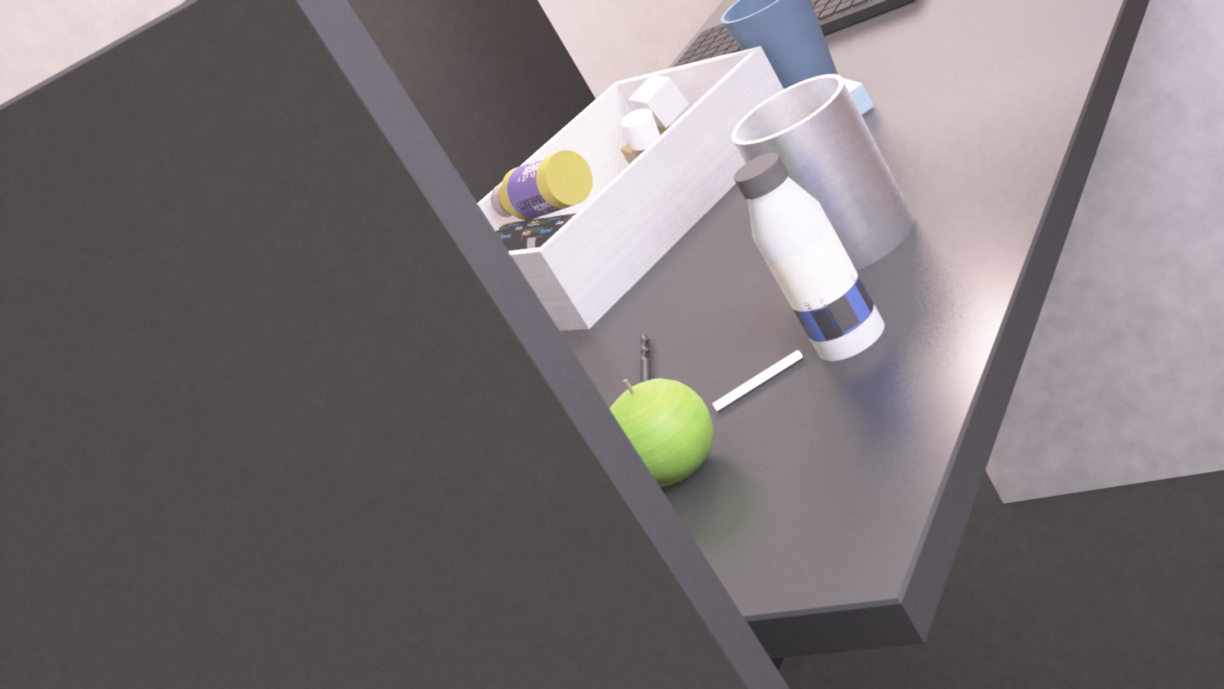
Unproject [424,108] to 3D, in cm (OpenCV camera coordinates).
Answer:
(-22.2, -27.9, 181.7)

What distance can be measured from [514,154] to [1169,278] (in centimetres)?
82.2

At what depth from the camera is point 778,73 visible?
52.74 inches

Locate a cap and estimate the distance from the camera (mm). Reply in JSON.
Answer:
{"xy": [640, 129], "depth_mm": 1333}

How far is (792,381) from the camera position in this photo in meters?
0.95

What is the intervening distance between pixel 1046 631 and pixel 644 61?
1554 mm

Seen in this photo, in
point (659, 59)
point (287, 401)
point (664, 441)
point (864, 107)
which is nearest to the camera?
point (287, 401)

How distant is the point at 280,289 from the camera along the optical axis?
56.2 cm

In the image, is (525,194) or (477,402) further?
(525,194)

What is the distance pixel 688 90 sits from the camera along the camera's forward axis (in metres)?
1.41

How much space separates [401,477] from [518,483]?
0.177ft

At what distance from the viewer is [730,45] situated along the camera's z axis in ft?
5.26

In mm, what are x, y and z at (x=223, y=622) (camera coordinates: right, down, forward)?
(-182, 131, 720)

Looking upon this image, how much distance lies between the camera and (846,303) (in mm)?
924

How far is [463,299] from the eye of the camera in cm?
52.6

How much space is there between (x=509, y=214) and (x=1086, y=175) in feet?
1.70

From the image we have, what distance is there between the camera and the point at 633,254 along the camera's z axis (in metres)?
1.23

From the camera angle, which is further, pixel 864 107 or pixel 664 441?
pixel 864 107
